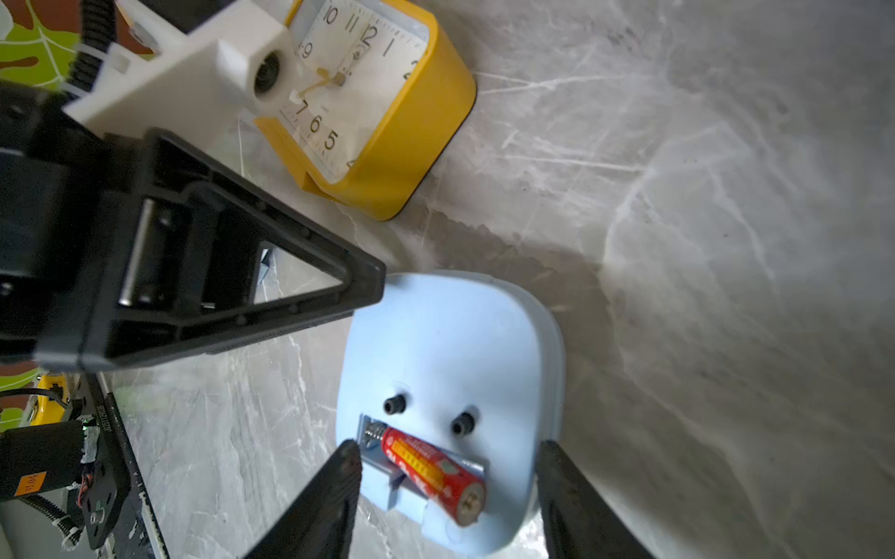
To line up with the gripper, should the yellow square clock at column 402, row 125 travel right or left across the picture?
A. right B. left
A. right
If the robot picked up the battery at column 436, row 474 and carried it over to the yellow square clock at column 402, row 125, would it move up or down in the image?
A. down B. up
B. up
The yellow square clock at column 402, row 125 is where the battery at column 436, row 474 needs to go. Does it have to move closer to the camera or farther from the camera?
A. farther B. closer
A. farther
